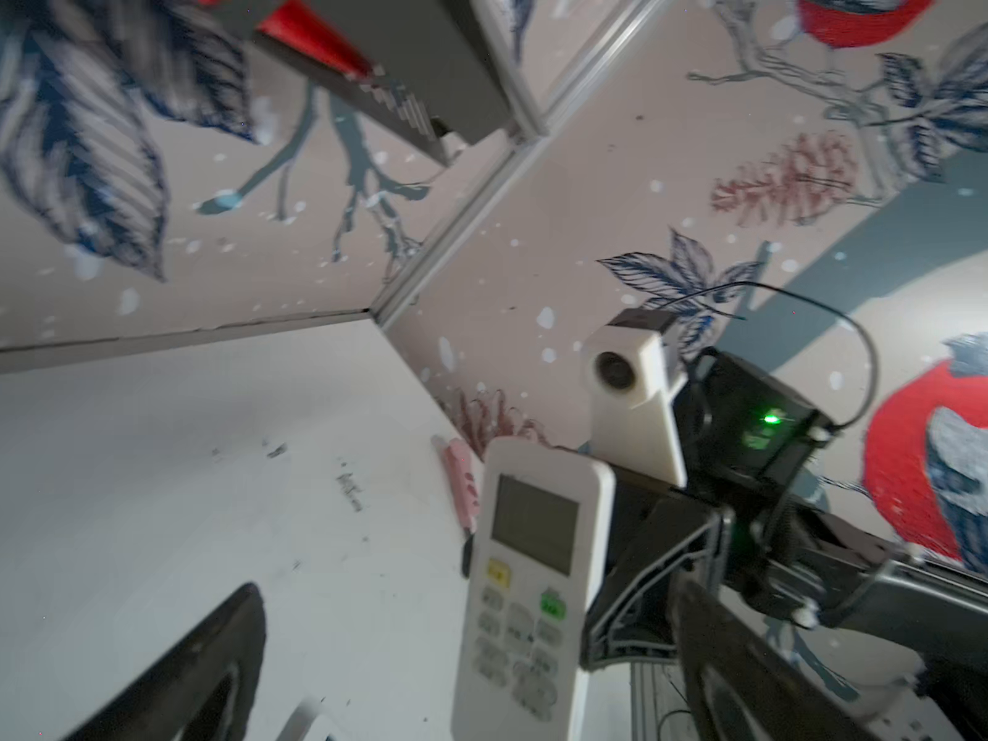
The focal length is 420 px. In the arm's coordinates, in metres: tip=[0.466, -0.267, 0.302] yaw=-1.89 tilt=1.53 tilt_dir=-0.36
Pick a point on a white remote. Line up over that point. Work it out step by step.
White remote: at (541, 538)
Going straight down, the gripper lands: below the picture
Gap right in the picture ≈ 0.052 m
Gap up in the picture ≈ 0.052 m
Picture right, in the arm's axes = (cos(yaw), sin(yaw)) = (cos(-1.89), sin(-1.89)) = (-0.314, -0.949)
Picture up, in the arm's axes = (-sin(yaw), cos(yaw)) = (0.949, -0.314)
Move = gap right × picture right + gap up × picture up = 0.052 × (-0.314, -0.949) + 0.052 × (0.949, -0.314) = (0.033, -0.066) m
New position = tip + move = (0.466, -0.267) + (0.033, -0.066) = (0.499, -0.333) m
Length of the move = √(0.033² + (-0.066)²) = 0.074 m
Lined up before moving (within 0.02 m)? 0.074 ≥ 0.02, so no
